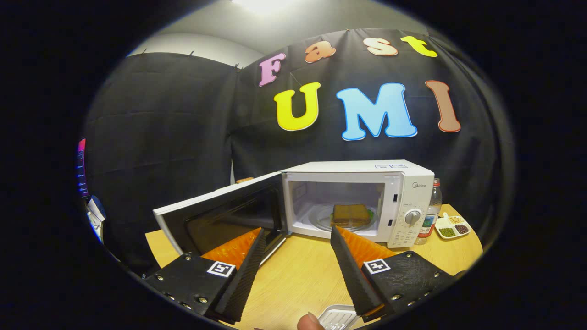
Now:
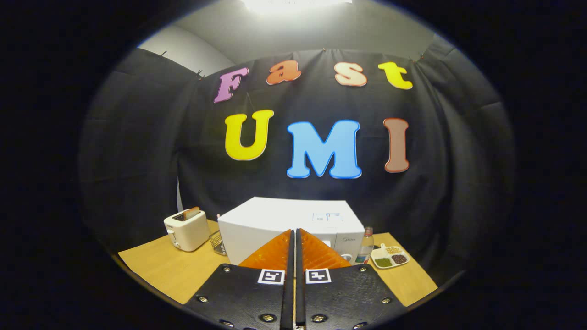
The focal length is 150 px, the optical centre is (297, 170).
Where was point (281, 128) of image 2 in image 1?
[329, 97]
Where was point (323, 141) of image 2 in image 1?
[374, 103]
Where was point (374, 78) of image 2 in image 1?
[402, 48]
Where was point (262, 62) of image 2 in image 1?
[295, 46]
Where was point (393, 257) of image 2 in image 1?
[456, 227]
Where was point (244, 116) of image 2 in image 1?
[292, 91]
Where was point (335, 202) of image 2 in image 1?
[395, 160]
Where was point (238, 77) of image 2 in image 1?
[277, 61]
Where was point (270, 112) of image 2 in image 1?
[317, 84]
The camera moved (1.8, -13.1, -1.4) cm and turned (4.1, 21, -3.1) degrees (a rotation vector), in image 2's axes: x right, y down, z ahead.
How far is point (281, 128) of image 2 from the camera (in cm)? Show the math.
Match in image 1: (329, 97)
Lens distortion: too large to triangulate
Depth ≈ 71.4 cm
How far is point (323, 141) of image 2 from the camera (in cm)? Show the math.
Match in image 1: (374, 103)
Lens distortion: too large to triangulate
Depth ≈ 66.8 cm
